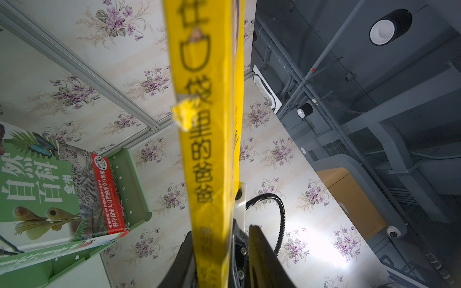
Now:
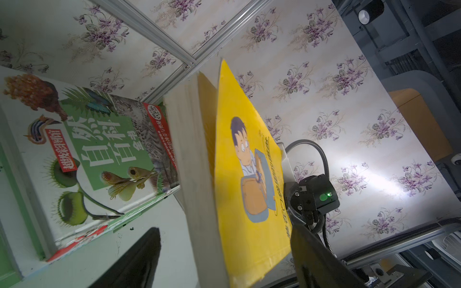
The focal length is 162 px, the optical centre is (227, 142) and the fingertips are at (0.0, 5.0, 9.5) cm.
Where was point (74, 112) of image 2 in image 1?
[13, 150]
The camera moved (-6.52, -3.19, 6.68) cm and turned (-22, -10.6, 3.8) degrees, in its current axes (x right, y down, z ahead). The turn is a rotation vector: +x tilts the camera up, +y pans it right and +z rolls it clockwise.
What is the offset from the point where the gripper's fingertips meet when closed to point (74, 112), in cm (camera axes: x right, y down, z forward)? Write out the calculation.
Match in image 1: (13, 150)
Lens distortion: small, but non-square pixels can throw off triangulation
Estimated depth ≈ 19.9 cm
Right of the camera ≈ -18.9 cm
Down from the camera ≈ -3.4 cm
From the fingertips = (right, down, depth) - fingertips = (-18.9, -3.4, 19.9) - (0.0, 5.0, 9.5) = (-18.9, -8.4, 10.4) cm
Would closing now pinch that exact spot? no
